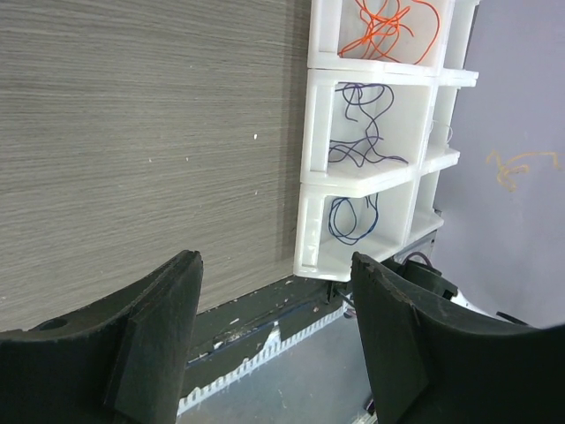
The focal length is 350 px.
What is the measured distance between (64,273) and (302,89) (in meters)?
0.293

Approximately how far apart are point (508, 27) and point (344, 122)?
1.523 ft

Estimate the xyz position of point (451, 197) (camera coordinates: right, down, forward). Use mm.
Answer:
(383, -38, 785)

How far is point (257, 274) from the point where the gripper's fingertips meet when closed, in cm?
28.5

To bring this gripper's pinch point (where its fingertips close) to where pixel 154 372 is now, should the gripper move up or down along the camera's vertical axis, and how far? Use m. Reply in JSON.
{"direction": "down", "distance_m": 0.025}

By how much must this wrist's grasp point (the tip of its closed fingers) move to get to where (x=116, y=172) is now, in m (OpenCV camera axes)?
(-0.129, -0.051, 0.125)

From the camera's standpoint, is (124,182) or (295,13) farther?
(295,13)

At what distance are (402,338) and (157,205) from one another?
264mm

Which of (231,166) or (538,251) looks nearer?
(231,166)

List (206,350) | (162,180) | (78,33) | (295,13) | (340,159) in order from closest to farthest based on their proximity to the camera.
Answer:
(78,33)
(162,180)
(295,13)
(206,350)
(340,159)

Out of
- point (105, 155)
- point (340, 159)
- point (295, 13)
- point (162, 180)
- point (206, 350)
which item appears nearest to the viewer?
point (105, 155)

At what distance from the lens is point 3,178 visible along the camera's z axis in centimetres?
22.5

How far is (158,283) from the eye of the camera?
10.2 centimetres

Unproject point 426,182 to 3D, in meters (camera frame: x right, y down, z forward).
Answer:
(0.262, -0.058, 0.632)

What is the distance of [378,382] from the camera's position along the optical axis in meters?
0.108

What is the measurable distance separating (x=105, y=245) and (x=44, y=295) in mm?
56

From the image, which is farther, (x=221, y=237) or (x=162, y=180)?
(x=221, y=237)

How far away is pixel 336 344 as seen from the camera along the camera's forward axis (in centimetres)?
63.4

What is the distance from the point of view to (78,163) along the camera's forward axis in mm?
253

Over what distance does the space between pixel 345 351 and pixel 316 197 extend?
0.405 meters

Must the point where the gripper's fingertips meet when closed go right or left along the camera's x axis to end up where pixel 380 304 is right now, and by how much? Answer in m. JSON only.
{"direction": "right", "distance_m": 0.033}

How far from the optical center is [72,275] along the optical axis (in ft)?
0.898

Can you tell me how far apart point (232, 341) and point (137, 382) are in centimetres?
37.1

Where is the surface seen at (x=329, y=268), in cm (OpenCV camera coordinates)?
(5.8, 6.9, 43.5)

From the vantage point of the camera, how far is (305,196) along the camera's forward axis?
0.396m

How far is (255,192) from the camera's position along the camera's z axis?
0.384 m

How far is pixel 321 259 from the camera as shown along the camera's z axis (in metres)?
0.452
